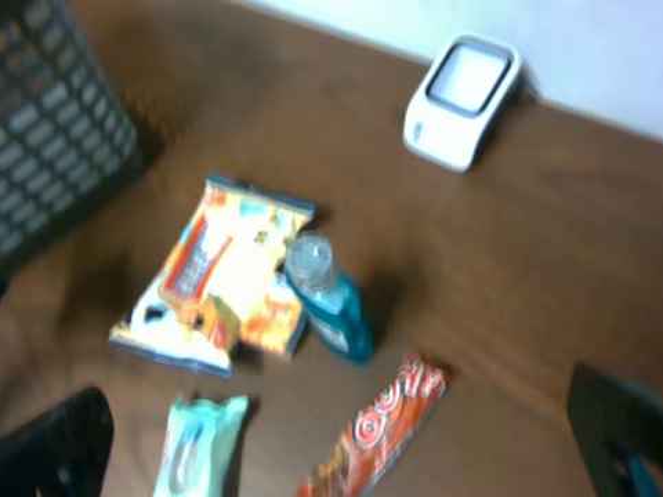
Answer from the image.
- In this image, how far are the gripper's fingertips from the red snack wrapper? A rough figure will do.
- Something like 312 mm.
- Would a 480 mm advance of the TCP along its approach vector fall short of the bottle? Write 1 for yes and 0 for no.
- 0
